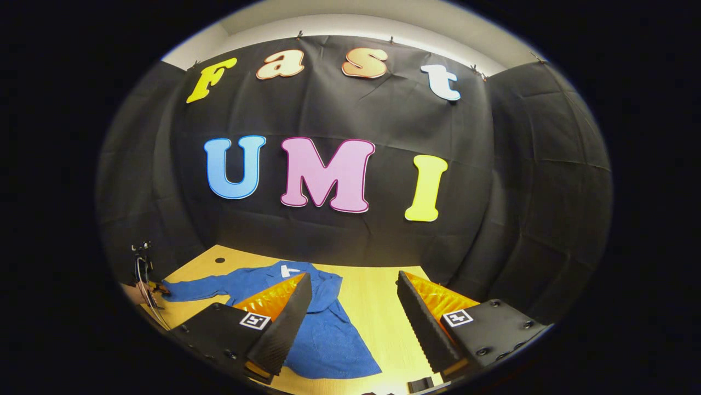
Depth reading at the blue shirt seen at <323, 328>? 0.381 metres
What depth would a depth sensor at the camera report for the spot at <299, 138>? 0.625 metres
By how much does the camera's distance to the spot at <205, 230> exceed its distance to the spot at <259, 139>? 0.093 metres
